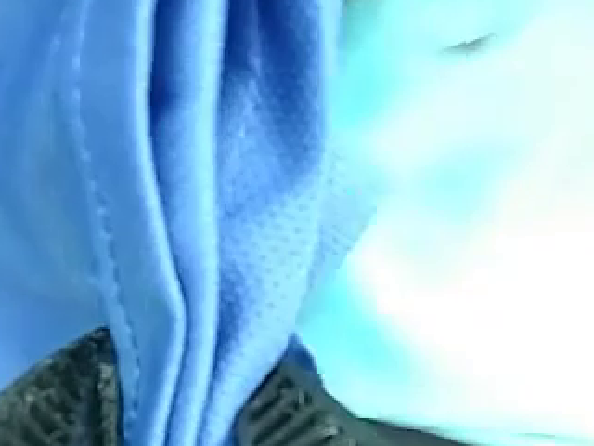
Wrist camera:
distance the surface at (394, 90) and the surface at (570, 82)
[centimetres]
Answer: 4.6
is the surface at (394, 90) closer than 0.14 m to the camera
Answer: no
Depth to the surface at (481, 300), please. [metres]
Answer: 0.226
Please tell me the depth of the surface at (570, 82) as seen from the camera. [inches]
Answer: 8.8
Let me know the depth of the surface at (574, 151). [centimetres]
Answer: 22.7
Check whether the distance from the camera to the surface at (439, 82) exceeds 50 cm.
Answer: no
